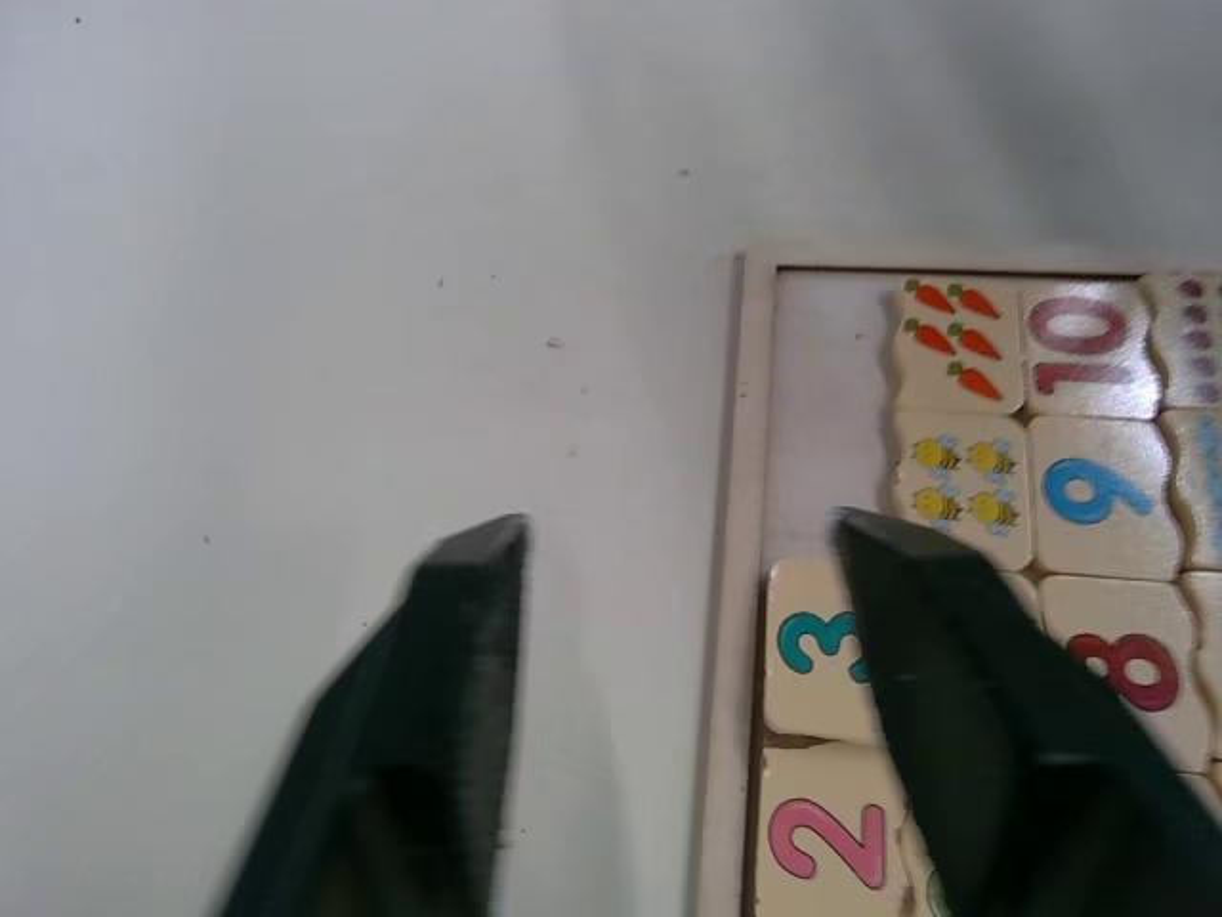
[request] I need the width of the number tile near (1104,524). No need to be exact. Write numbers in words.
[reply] Three centimetres
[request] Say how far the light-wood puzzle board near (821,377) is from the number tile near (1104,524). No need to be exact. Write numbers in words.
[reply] Seven centimetres
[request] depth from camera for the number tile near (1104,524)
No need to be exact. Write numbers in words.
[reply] Sixteen centimetres
